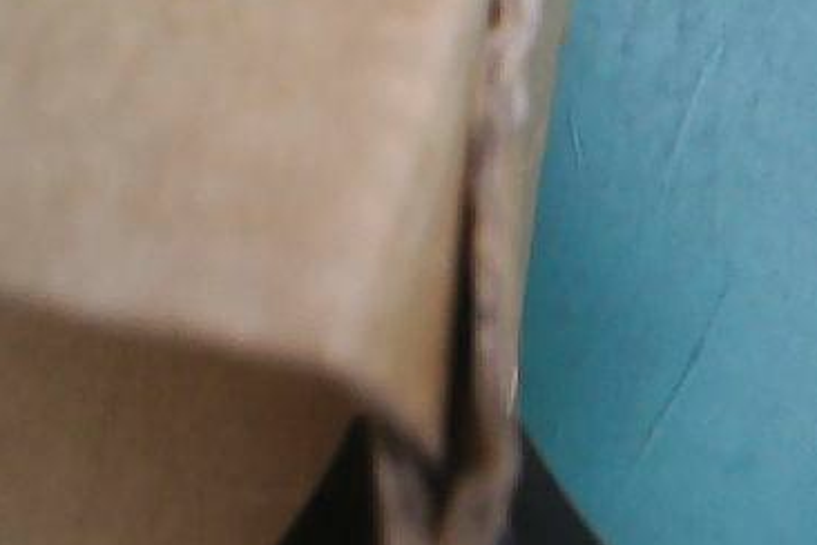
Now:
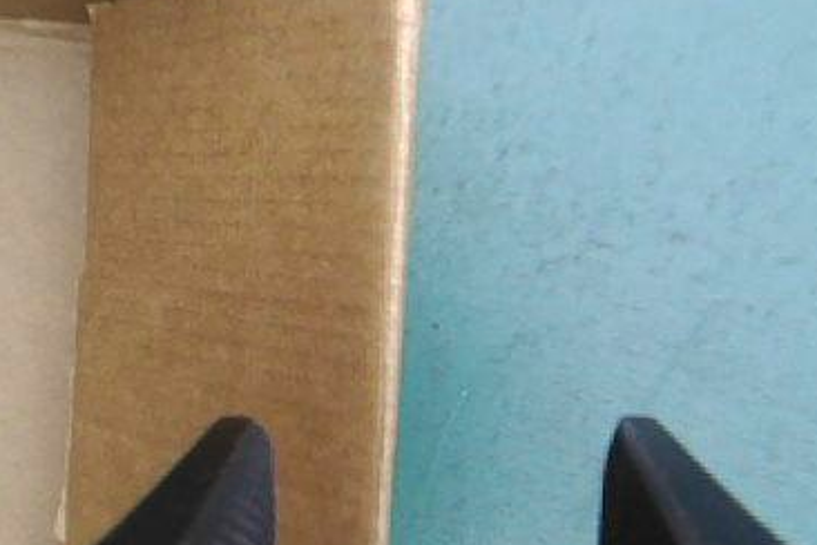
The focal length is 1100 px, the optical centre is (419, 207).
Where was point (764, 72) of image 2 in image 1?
out of view
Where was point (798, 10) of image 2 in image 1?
out of view
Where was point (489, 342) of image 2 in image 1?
out of view
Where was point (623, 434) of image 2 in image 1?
on the gripper
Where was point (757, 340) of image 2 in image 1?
out of view
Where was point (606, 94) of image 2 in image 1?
out of view
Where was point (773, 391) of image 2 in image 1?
out of view
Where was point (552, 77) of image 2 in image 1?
out of view
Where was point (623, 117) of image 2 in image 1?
out of view
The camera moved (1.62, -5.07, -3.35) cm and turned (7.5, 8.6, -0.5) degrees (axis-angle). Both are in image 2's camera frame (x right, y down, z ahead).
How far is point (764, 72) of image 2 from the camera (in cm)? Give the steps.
Match in image 1: out of view, so can't triangulate
Depth ≈ 29.6 cm
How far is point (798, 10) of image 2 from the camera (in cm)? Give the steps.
Match in image 1: out of view, so can't triangulate
Depth ≈ 29.7 cm
